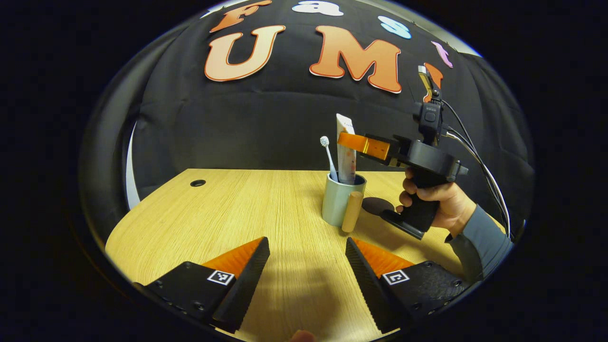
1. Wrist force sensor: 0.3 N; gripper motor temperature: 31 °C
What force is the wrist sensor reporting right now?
The wrist force sensor is reporting 0.3 N.
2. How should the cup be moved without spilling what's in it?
Keep it upright and move slowly
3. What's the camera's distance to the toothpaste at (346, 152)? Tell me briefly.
Looking through the camera, the toothpaste at (346, 152) is about 0.245m away.
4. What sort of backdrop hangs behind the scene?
A dark black cloth
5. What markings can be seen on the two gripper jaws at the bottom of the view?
Each jaw has a square black-and-white tag on it.
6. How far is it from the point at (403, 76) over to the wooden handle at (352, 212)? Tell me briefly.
As the crow flies, the point at (403, 76) to the wooden handle at (352, 212) is 0.676m.
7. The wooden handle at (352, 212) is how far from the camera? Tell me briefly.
In camera coordinates, the wooden handle at (352, 212) has a depth of 0.237m.
